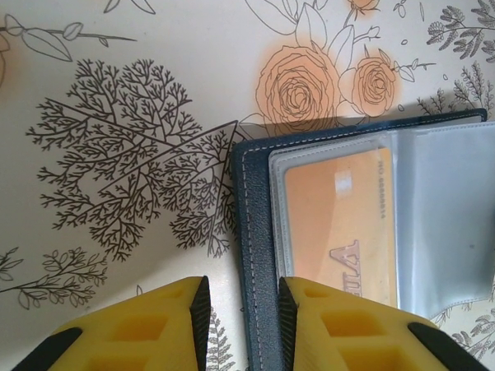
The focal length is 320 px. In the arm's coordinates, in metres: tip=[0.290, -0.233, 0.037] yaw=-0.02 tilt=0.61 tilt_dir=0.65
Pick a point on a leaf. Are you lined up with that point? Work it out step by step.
Leaf: pixel (40, 41)
Where the gripper would land if lowered vertically: (213, 267)
Error right in the picture: about -0.048 m
Error up in the picture: about 0.071 m
Picture right, in the arm's axes = (cos(yaw), sin(yaw)) = (cos(-0.02), sin(-0.02)) = (1.000, -0.020)
Picture up, in the arm's axes = (-sin(yaw), cos(yaw)) = (0.020, 1.000)
Move = error right * picture right + error up * picture up = -0.048 * (1.000, -0.020) + 0.071 * (0.020, 1.000) = (-0.047, 0.072) m
Goal = tip + move = (0.290, -0.233) + (-0.047, 0.072) = (0.243, -0.161) m
Length of the move = sqrt((-0.047)^2 + 0.072^2) = 0.086 m
Lined up (within 0.02 m)? 0.086 >= 0.02, so no
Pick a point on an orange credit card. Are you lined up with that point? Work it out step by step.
Orange credit card: pixel (338, 197)
Where the gripper would land if lowered vertically: (213, 267)
Error right in the picture: about 0.048 m
Error up in the picture: about 0.022 m
Picture right, in the arm's axes = (cos(yaw), sin(yaw)) = (cos(-0.02), sin(-0.02)) = (1.000, -0.020)
Picture up, in the arm's axes = (-sin(yaw), cos(yaw)) = (0.020, 1.000)
Move = error right * picture right + error up * picture up = 0.048 * (1.000, -0.020) + 0.022 * (0.020, 1.000) = (0.048, 0.021) m
Goal = tip + move = (0.290, -0.233) + (0.048, 0.021) = (0.338, -0.212) m
Length of the move = sqrt(0.048^2 + 0.021^2) = 0.052 m
Lined up (within 0.02 m)? 0.052 >= 0.02, so no
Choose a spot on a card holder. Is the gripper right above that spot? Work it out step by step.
Card holder: pixel (439, 241)
Where the gripper would land if lowered vertically: (213, 267)
Error right in the picture: about 0.117 m
Error up in the picture: about -0.006 m, after correcting for the viewing angle (in raw pixels, the point is above the landing spot)
Picture right, in the arm's axes = (cos(yaw), sin(yaw)) = (cos(-0.02), sin(-0.02)) = (1.000, -0.020)
Picture up, in the arm's axes = (-sin(yaw), cos(yaw)) = (0.020, 1.000)
Move = error right * picture right + error up * picture up = 0.117 * (1.000, -0.020) + (-0.006) * (0.020, 1.000) = (0.117, -0.008) m
Goal = tip + move = (0.290, -0.233) + (0.117, -0.008) = (0.407, -0.241) m
Length of the move = sqrt(0.117^2 + (-0.008)^2) = 0.117 m
Lined up (within 0.02 m)? 0.117 >= 0.02, so no
